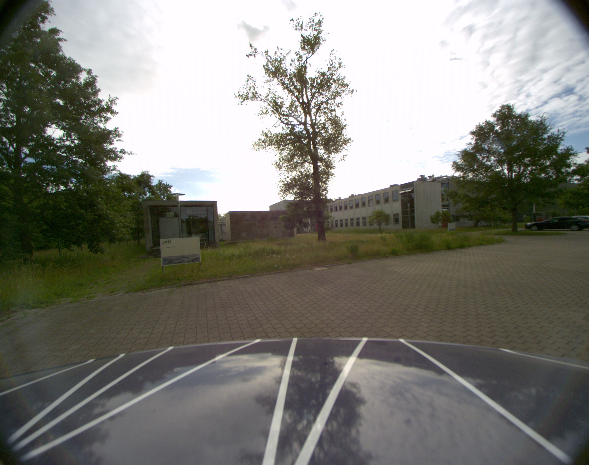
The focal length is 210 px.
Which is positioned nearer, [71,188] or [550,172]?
[71,188]

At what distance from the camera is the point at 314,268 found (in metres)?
7.80

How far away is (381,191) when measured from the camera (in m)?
37.9

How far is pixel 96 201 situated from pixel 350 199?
42709 millimetres

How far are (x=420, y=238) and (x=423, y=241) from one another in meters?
0.32

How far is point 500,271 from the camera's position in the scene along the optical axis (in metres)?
6.70

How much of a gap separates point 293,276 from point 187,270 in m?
4.36

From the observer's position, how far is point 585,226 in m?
20.2

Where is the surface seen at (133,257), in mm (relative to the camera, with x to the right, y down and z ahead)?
(-12587, 1742, 16086)

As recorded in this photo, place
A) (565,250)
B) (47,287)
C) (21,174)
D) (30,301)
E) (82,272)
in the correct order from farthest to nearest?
1. (565,250)
2. (82,272)
3. (21,174)
4. (47,287)
5. (30,301)

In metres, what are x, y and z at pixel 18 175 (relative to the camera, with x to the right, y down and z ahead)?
(-10.11, -2.16, 7.55)

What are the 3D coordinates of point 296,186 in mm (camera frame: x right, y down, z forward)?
(86, -4090, 17650)

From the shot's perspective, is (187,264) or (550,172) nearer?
(187,264)

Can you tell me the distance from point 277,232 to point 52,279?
71.5 ft

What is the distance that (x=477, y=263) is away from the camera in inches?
312

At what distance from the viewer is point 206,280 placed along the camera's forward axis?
651 centimetres

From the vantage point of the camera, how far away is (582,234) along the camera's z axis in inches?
652

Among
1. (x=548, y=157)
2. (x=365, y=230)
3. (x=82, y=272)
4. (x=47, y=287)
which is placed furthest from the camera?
(x=365, y=230)

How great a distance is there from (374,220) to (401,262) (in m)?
26.4

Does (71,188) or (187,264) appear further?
(71,188)

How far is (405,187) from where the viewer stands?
33.5 meters

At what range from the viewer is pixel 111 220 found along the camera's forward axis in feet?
32.9

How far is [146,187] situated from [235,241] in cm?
1298
